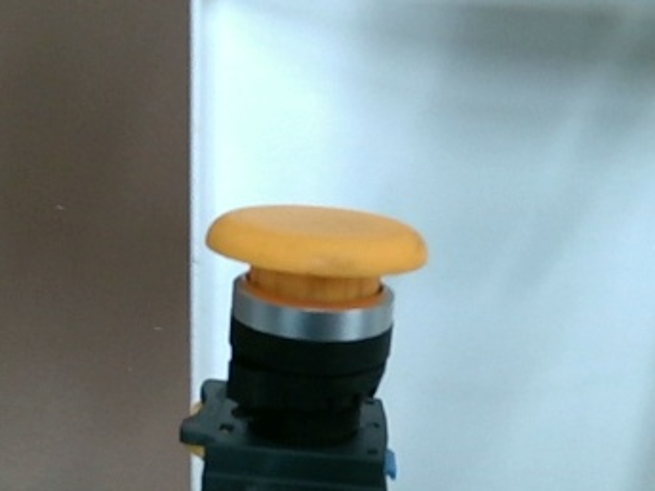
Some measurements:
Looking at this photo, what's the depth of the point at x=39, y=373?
about 48.3 cm
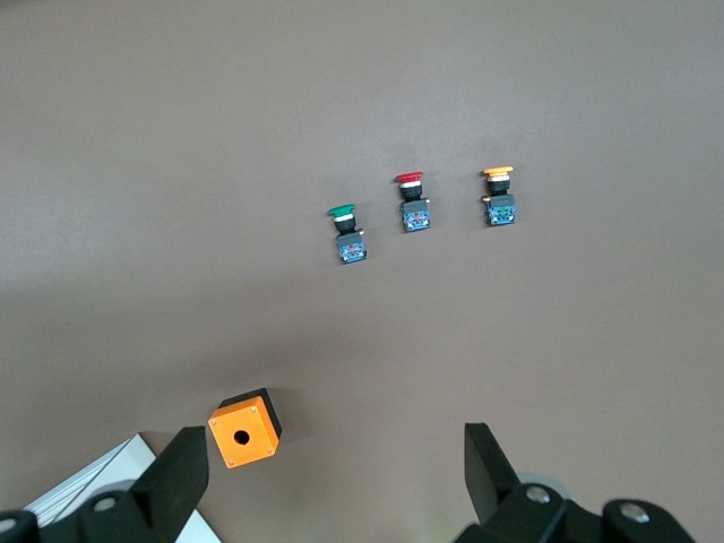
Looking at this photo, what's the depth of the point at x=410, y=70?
about 59.4 cm
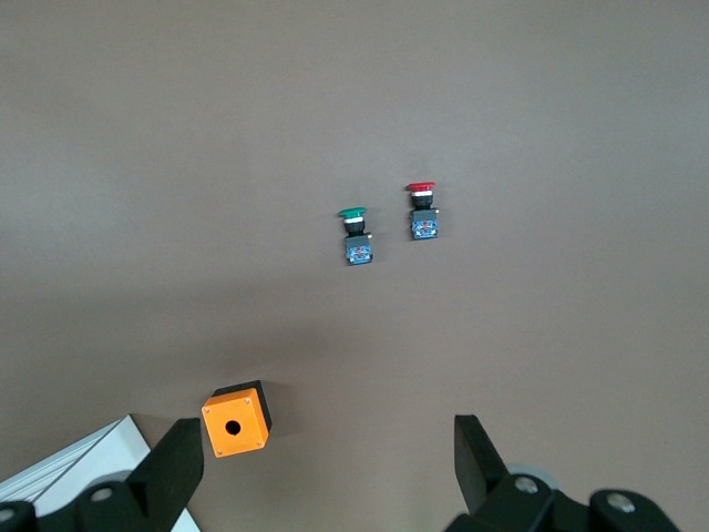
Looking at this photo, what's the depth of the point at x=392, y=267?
about 63.3 cm
